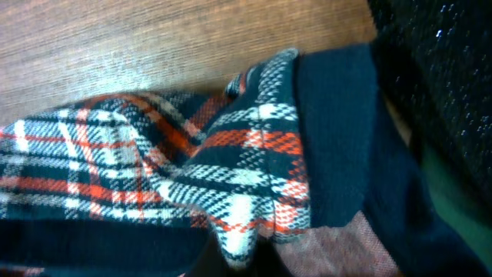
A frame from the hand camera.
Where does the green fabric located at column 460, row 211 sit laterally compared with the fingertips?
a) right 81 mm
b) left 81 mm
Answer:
a)
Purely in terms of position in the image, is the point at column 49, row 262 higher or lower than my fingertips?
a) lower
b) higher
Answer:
a)
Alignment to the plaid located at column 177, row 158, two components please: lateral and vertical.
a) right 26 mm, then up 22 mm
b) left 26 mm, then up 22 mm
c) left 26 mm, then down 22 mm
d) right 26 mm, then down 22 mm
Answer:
b)
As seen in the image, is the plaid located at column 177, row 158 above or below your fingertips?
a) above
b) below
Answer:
a)
